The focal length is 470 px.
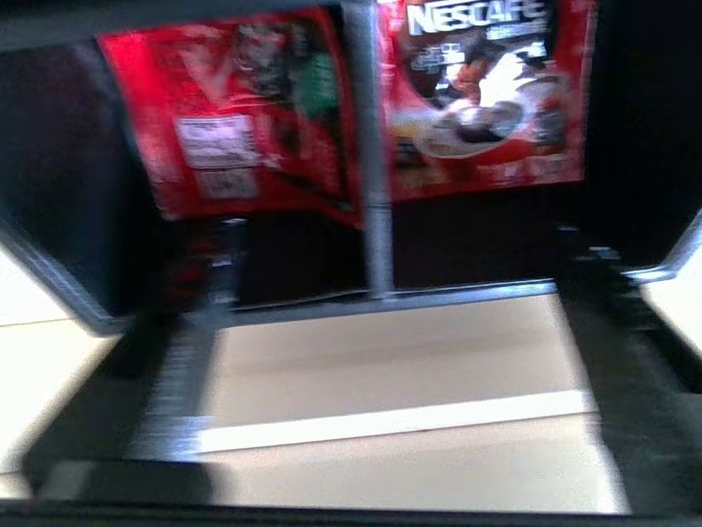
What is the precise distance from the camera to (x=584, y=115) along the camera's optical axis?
145mm

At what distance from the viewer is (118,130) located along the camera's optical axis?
5.43 inches

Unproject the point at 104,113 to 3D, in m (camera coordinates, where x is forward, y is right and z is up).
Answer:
(0.132, -0.070, 0.042)

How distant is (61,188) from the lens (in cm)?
11.6

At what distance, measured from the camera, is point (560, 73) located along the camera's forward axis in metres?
0.138

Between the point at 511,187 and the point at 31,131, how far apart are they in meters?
0.137

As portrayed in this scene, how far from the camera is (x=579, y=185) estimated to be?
0.156 meters

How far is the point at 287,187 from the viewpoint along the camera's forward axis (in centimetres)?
15.4

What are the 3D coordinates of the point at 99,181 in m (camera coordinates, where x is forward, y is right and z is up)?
(0.128, -0.069, 0.023)

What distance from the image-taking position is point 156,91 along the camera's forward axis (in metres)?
0.136

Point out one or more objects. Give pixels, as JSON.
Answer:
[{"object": "red packet", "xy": [485, 95]}, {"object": "organizer box", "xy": [61, 219]}]

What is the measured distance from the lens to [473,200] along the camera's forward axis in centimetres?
15.5
